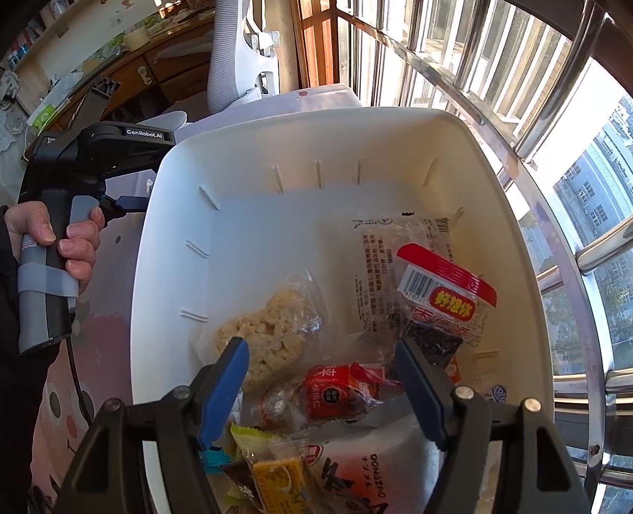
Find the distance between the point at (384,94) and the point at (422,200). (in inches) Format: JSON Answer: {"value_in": 13.8}
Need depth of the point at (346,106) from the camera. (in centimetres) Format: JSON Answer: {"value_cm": 30.4}
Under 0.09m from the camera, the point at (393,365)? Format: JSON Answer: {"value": false}
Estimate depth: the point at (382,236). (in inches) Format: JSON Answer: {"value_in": 6.9}
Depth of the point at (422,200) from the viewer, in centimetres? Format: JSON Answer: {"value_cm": 23.3}
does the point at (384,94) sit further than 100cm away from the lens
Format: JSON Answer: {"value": false}
